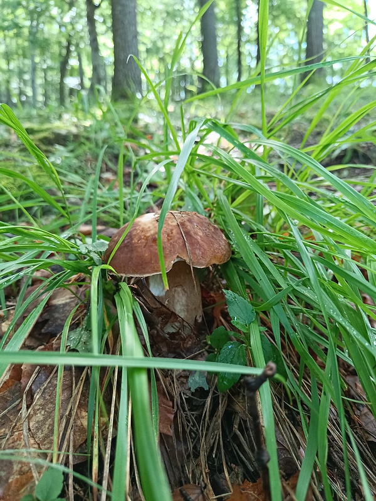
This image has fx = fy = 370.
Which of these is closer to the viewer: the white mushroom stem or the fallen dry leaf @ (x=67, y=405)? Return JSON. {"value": "fallen dry leaf"}
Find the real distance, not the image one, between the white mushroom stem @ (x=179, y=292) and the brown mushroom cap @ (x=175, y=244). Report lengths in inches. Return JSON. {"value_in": 2.3}
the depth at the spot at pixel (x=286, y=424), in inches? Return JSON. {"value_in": 11.0}
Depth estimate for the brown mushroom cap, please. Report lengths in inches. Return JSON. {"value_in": 12.3}
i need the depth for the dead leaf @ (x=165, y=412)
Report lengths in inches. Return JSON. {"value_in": 11.4}
